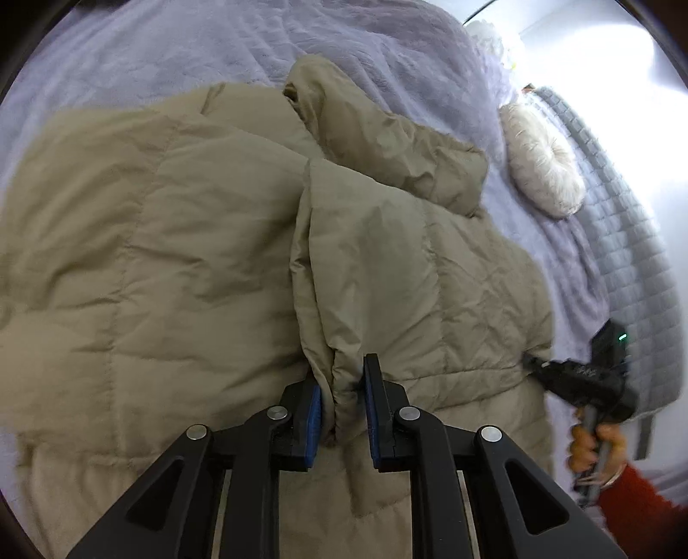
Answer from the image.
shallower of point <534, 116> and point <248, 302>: point <248, 302>
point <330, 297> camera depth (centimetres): 10.7
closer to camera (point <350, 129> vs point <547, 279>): point <350, 129>
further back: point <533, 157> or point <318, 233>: point <533, 157>
